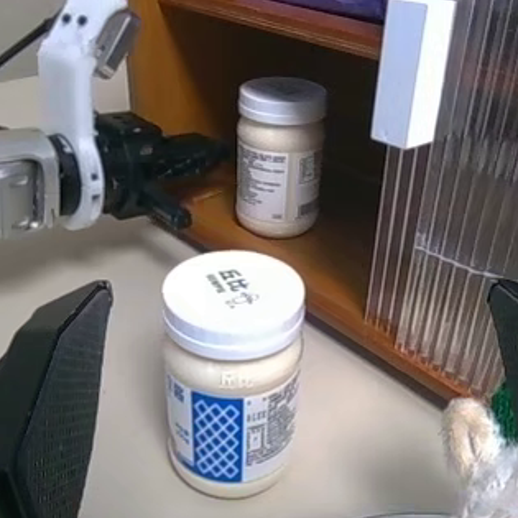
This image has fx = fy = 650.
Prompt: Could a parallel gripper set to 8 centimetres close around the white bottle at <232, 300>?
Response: yes

